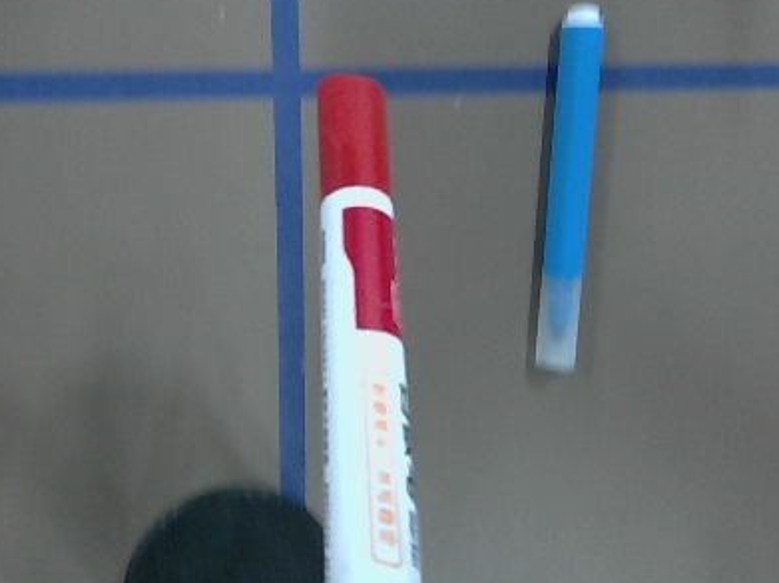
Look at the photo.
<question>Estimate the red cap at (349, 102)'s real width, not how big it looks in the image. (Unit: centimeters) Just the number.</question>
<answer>1.3</answer>
